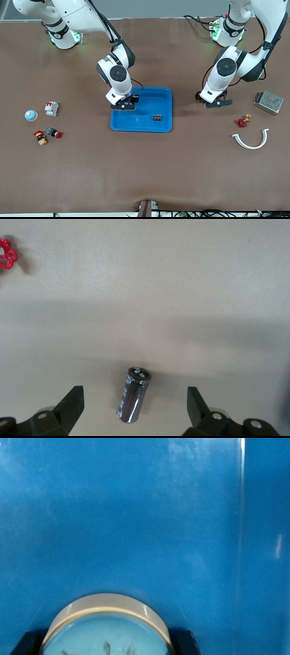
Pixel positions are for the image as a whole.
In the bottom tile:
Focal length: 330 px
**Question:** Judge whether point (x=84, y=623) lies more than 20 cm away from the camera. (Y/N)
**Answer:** N.

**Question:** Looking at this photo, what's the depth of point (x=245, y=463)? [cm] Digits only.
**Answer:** 14.0

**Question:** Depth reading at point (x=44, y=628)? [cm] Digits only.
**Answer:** 15.4

